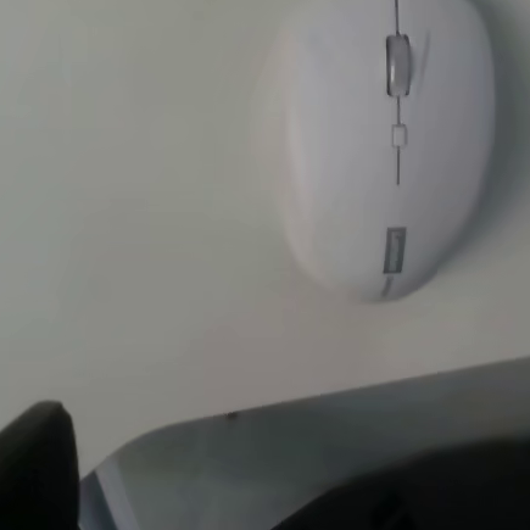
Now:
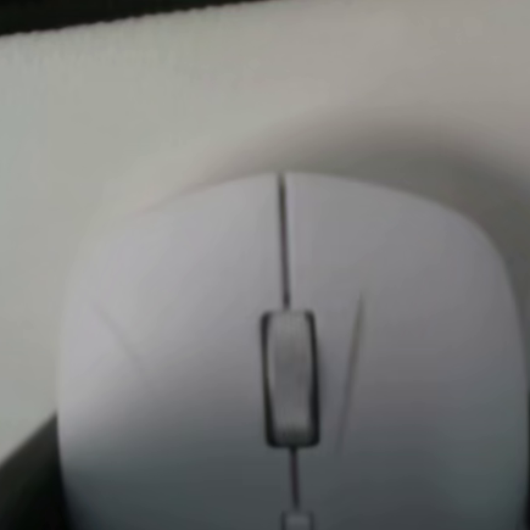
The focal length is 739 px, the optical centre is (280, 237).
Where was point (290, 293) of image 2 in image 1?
[398, 28]
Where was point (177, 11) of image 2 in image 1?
out of view
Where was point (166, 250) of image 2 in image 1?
[342, 8]
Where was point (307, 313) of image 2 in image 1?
[405, 36]
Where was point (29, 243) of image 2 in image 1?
[253, 28]
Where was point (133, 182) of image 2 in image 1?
out of view
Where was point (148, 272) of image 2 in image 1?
[334, 17]
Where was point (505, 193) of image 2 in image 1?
[481, 5]
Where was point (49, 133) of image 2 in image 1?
out of view
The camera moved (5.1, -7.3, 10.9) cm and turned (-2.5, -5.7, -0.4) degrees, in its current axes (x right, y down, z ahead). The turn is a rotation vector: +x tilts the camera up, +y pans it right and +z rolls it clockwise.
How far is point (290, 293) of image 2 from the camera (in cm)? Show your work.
Match in image 1: (398, 28)
Lens distortion: small
With the camera's turn undone = (398, 28) rotated by (2.5, 5.7, 0.4) degrees = (479, -11)
Disparity in y = -11 − 293 = -304 px
Pixels from centre = -11 − 237 = -248 px
Depth = (focal length × move down − pixels from centre × move ahead) / disparity = (739 × (-7.3) − (-248) × 10.9) / (-304) = (-5394.7 − (-2703.2)) / (-304) = -2691.5 / (-304) = 8.9 cm
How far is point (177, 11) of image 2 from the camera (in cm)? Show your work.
Match in image 1: out of view, so can't triangulate
Estimated depth ≈ 9.5 cm
